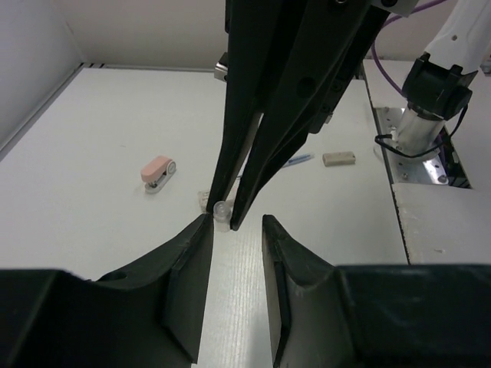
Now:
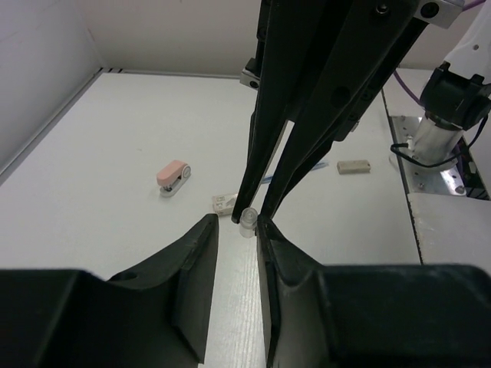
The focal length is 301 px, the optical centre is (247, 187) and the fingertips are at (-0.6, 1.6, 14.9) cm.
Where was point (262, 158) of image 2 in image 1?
[233, 151]
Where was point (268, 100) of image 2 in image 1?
[235, 93]
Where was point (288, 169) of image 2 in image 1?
[259, 162]
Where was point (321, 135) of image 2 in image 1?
[289, 126]
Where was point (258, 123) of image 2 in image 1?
[227, 116]
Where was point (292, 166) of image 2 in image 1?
[263, 159]
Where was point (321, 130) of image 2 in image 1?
[289, 122]
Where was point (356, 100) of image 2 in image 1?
[325, 90]
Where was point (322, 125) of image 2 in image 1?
[290, 116]
